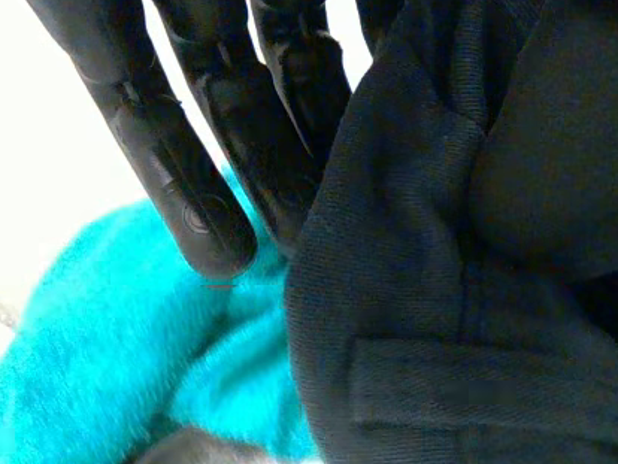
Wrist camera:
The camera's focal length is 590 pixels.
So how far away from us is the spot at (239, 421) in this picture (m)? Approx. 0.241m.
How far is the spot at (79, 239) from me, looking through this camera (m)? Approx. 0.349m.
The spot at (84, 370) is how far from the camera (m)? Approx. 0.257m.
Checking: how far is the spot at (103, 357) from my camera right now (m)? Approx. 0.256m.
